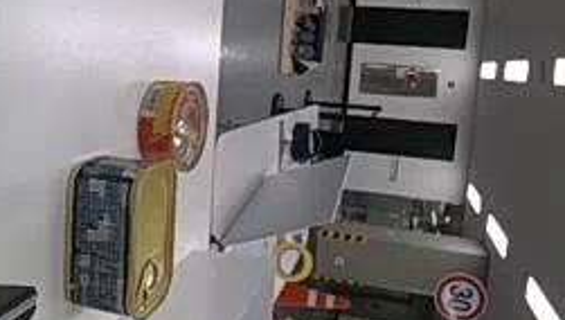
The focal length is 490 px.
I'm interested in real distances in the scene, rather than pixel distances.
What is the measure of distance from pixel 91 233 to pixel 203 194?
25.9 centimetres

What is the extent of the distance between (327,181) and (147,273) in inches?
32.83

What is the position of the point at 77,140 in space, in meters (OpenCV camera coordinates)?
(-0.133, -0.013, 0.312)

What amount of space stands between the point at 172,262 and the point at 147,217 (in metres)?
0.056

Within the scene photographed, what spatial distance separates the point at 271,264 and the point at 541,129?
610.6 centimetres

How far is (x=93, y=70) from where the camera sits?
32.0cm

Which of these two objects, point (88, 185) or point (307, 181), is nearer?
point (88, 185)

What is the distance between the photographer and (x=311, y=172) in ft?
4.042

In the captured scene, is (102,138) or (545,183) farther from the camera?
(545,183)

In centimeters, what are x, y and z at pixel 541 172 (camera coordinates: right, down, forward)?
(295.7, 13.2, 566.1)

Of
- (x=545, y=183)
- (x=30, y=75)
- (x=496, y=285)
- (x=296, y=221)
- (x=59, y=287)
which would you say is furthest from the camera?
(x=496, y=285)

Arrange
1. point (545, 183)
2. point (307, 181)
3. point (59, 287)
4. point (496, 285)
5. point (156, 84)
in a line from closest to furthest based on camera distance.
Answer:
1. point (59, 287)
2. point (156, 84)
3. point (307, 181)
4. point (545, 183)
5. point (496, 285)

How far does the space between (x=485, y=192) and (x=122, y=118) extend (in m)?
9.096

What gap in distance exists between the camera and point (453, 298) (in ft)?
15.233

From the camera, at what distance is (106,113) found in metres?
0.339

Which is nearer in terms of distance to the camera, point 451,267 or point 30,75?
point 30,75

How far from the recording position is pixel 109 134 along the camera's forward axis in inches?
13.52

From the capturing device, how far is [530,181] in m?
6.092

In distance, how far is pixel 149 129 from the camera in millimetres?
377

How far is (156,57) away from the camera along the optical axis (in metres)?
0.403

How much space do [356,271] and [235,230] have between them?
25.285ft

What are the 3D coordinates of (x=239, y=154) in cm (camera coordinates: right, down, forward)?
(-9.5, -1.4, 107.1)

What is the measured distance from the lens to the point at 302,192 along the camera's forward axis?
111.0 cm
